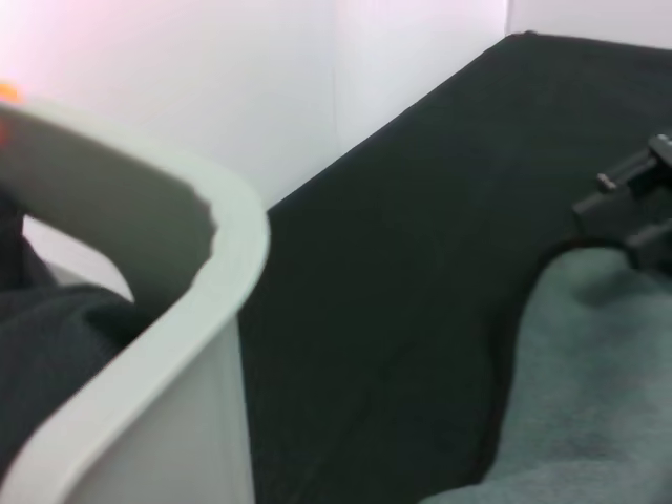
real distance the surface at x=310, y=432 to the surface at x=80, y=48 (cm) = 26
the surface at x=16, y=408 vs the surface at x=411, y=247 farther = surface at x=411, y=247
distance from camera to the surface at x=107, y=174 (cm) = 17
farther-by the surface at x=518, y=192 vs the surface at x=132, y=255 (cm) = 36
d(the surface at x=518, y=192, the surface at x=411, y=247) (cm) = 12
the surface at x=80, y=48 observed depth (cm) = 37
